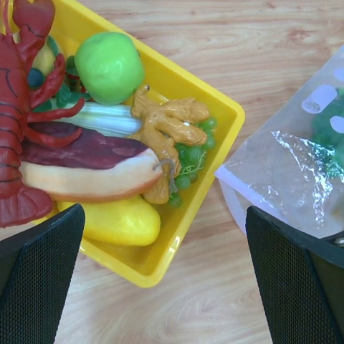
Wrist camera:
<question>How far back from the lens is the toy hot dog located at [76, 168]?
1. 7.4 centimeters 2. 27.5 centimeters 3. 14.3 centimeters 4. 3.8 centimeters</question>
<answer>2. 27.5 centimeters</answer>
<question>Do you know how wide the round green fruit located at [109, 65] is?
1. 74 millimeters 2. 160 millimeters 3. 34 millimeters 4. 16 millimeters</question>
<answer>1. 74 millimeters</answer>
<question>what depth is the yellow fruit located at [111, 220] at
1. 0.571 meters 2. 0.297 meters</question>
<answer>2. 0.297 meters</answer>
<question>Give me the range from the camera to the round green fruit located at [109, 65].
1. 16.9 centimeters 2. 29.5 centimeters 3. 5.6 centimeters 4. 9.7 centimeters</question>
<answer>2. 29.5 centimeters</answer>
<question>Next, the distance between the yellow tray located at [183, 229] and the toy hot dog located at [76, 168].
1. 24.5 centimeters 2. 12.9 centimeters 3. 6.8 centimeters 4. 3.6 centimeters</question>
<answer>2. 12.9 centimeters</answer>
